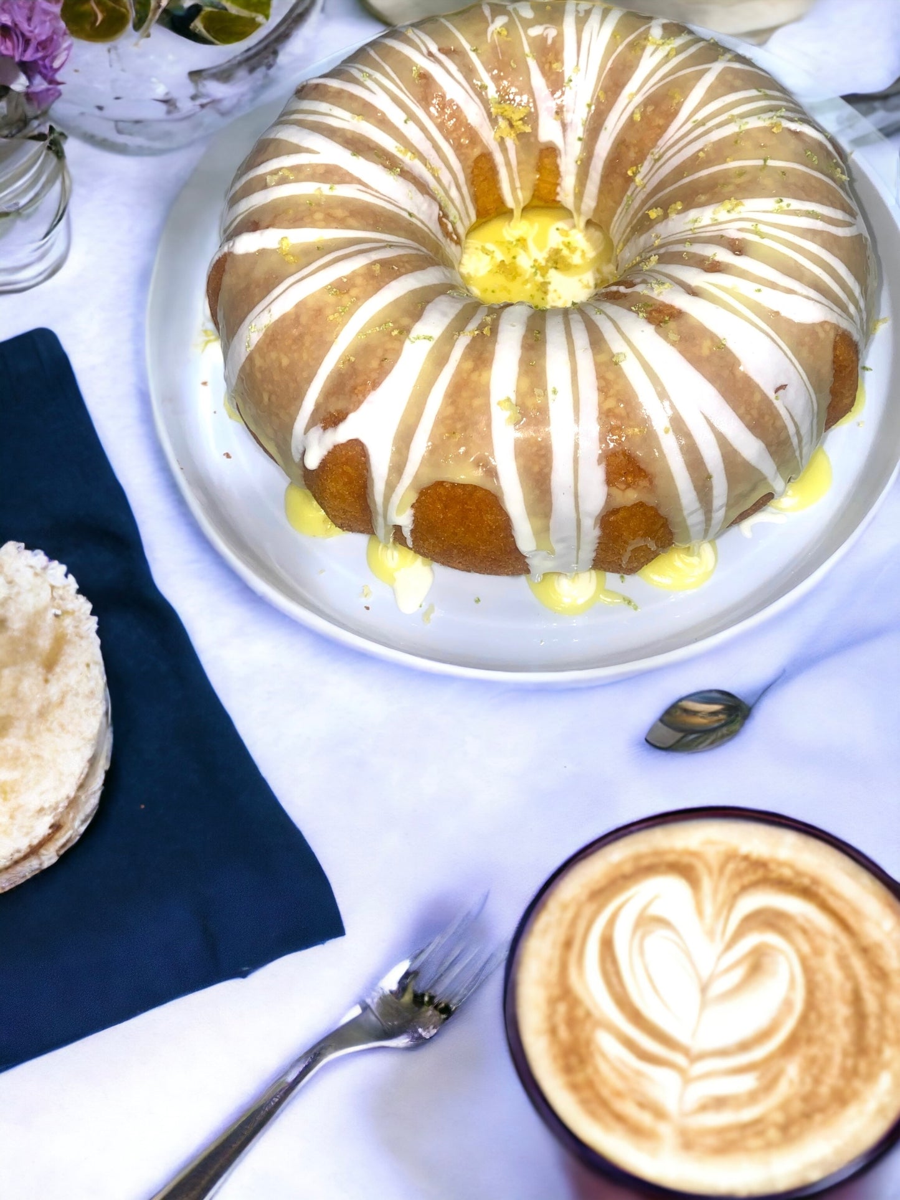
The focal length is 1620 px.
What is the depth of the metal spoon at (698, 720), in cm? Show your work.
Edge pixels: (649, 744), (744, 701)
Actual size parallel to the image plane ≈ 3.7 cm
Size in the image = √((744 - 649)² + (744 - 701)²) = 104 px
Depth = focal length × actual size / size in the image = 1620 × 3.7 / 104 = 57.6 cm
